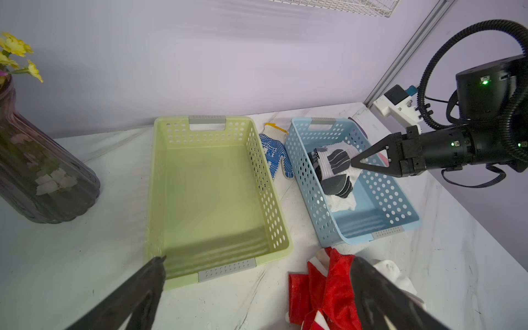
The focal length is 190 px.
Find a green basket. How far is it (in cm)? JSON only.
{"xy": [217, 227], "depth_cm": 35.8}
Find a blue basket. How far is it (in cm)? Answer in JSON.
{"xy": [376, 220], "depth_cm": 45.6}
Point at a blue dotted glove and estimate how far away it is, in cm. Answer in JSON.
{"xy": [274, 134], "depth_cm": 53.3}
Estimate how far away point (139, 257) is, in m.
0.307
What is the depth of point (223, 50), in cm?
42.8
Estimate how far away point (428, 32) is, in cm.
60.9
